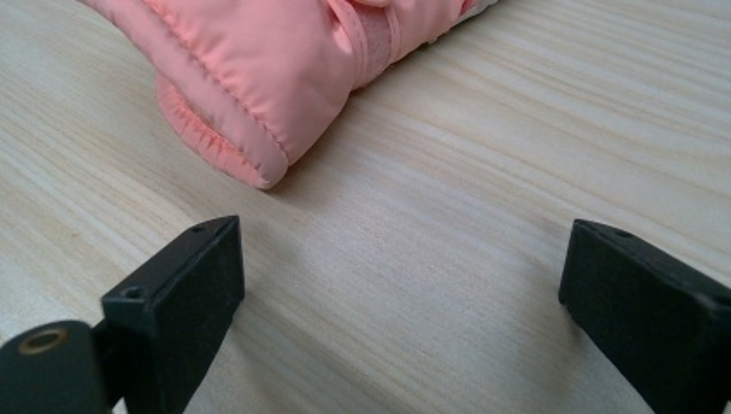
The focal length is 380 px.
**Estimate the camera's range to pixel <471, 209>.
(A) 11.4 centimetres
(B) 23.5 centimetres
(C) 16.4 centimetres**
A

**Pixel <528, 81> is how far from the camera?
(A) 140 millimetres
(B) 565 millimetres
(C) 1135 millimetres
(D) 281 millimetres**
A

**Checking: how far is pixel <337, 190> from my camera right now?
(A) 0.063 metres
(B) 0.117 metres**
B

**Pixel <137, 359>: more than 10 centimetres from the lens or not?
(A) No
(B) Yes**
A

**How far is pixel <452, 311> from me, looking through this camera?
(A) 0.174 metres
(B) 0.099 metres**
B

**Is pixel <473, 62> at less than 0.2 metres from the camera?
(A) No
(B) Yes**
B

